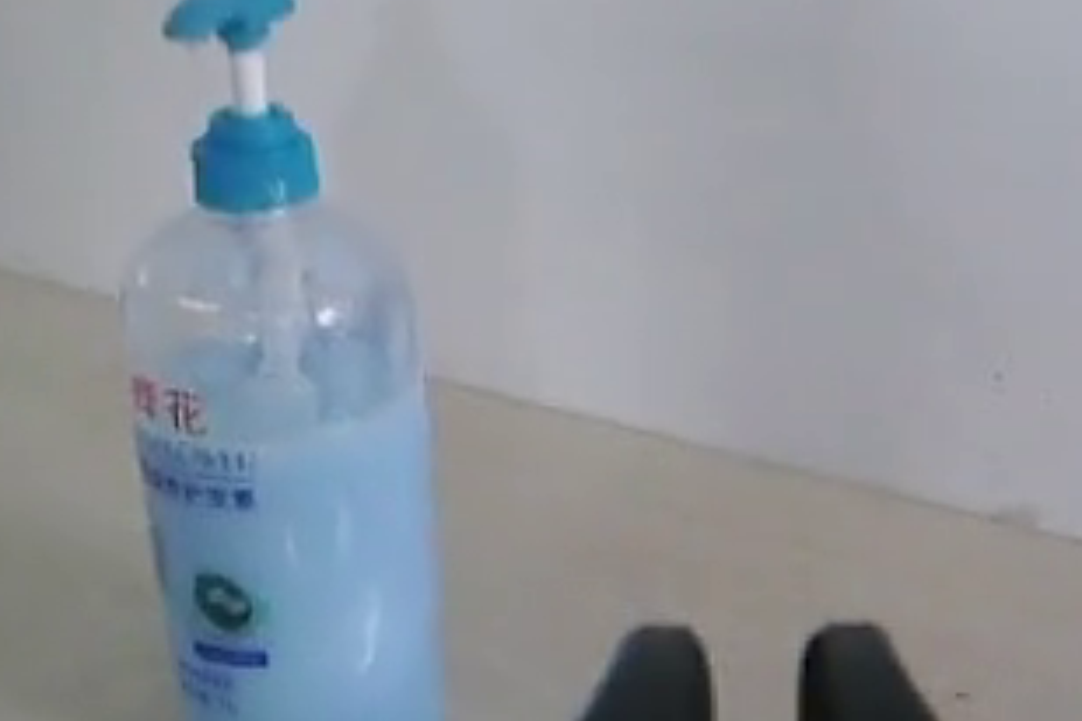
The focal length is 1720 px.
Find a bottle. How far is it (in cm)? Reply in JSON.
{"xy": [271, 320], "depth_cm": 50.2}
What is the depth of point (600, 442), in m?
0.806
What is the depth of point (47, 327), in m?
0.912
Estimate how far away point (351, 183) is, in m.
0.812
